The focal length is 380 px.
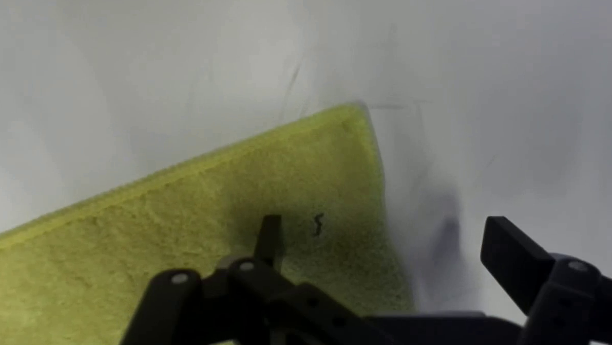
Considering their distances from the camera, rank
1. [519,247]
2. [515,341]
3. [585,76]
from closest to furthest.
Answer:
[515,341]
[519,247]
[585,76]

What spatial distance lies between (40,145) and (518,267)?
17.7 cm

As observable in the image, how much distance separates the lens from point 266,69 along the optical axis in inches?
5.92

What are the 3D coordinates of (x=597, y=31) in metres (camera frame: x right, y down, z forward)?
(0.135, -0.065, 0.173)

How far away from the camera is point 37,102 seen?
0.137m

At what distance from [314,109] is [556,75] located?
4.57 inches

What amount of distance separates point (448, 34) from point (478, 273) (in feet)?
0.376

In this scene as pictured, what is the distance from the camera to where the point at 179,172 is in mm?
150

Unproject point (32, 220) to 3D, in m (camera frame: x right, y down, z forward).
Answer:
(-0.103, 0.018, 0.143)

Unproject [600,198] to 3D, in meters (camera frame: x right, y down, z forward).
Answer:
(0.152, 0.013, 0.191)

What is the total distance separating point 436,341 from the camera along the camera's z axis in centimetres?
8.6

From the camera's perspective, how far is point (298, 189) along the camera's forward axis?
161 millimetres

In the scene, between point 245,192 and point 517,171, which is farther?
point 517,171

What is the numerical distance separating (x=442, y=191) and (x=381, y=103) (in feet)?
0.166

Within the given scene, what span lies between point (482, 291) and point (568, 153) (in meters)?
0.080

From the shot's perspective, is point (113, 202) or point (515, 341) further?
point (113, 202)

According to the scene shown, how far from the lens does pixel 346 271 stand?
171 mm

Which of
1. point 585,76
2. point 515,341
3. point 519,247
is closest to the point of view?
point 515,341

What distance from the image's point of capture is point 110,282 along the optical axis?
15.2 centimetres

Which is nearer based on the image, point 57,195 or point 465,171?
point 57,195

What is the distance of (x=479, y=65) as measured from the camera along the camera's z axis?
167 mm

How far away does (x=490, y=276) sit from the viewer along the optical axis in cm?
18.7

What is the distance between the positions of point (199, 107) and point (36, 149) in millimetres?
60
